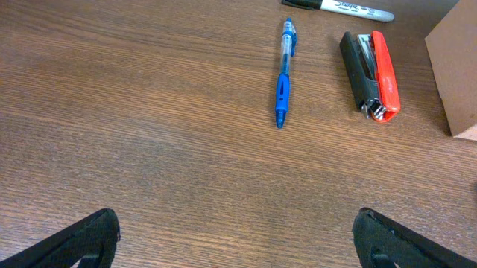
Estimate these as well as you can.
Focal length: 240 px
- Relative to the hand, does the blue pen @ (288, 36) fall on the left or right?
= right
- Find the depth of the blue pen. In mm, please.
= 256
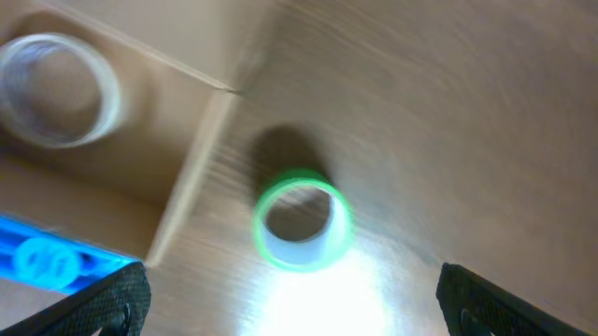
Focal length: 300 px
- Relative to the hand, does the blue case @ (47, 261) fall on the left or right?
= left
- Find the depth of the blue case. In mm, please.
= 275
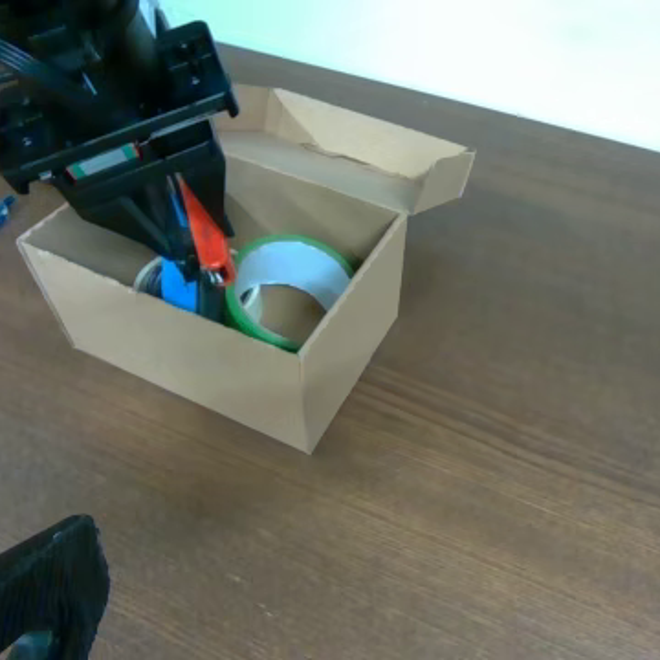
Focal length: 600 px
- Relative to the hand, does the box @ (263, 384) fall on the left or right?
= left
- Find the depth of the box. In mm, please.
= 340
